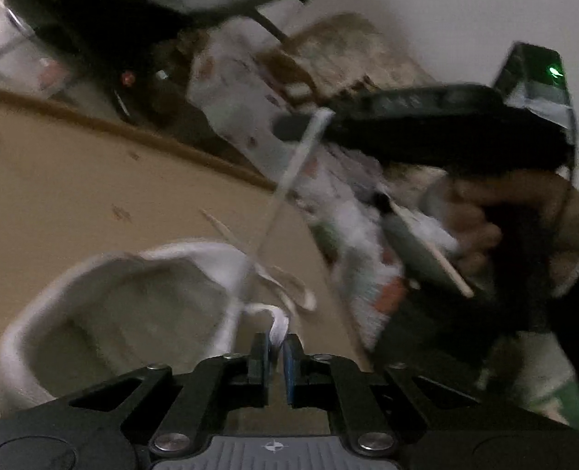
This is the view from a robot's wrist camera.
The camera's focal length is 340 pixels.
As the crow flies, the surface at (78, 348) to the surface at (314, 229) is 80.4 cm.
Looking at the surface at (417, 389) and the surface at (440, 304), the camera sits closer to the surface at (417, 389).
When the surface at (393, 262) and the surface at (375, 189) are compared by camera distance, the farther is the surface at (375, 189).
As the crow flies, the surface at (417, 389) to the surface at (393, 262) is 85.1 cm.
The surface at (428, 56) has a depth from the camera of 137.2 cm.
The surface at (78, 348) lies at roughly 18.5 cm from the camera.
The z-distance from the camera to the surface at (314, 229) is 95.8 cm.
The distance of the surface at (440, 304) from the surface at (375, 189) is about 44.1 cm.
